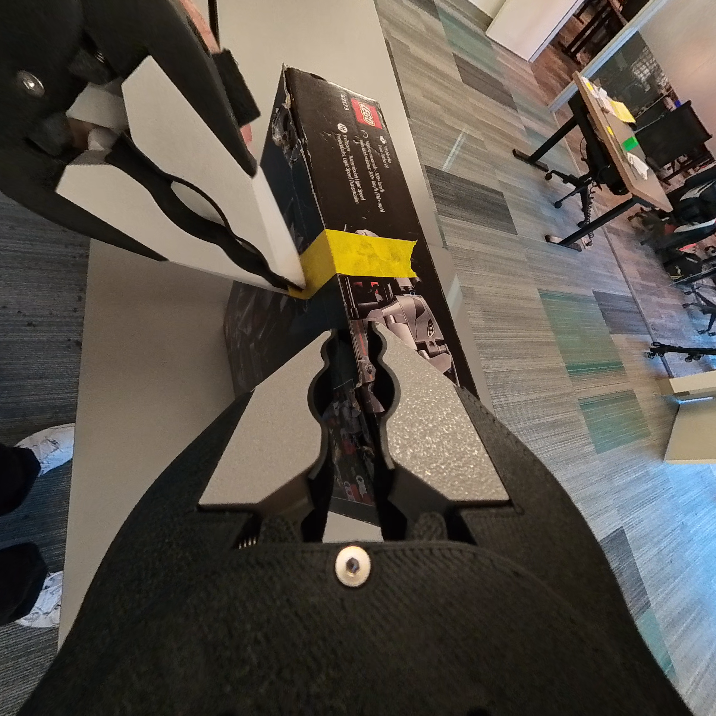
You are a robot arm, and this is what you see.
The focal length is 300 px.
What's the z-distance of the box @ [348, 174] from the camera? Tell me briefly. Around 0.175 metres.
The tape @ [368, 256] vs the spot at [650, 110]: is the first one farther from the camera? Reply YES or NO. NO
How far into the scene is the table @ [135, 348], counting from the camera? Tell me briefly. Depth: 0.431 metres.
